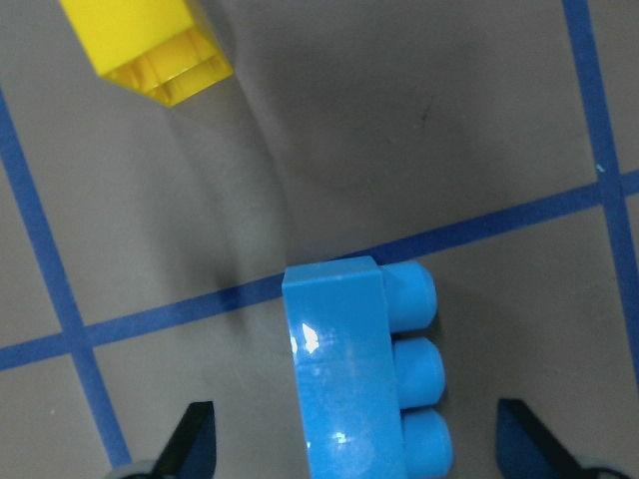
In the real scene, pixel x=455, y=39 and the light-blue brick near x=359, y=369 are separated by 12.5 cm, point to point.
The camera depth at pixel x=259, y=344 is 19.0 cm.
Along the camera's viewing axis, pixel x=179, y=178 is 18.1 cm out.
The segment joining pixel x=559, y=420 and pixel x=179, y=178 has a length of 18.3 cm.
The light-blue brick near x=359, y=369 lies at roughly 15.8 cm from the camera.
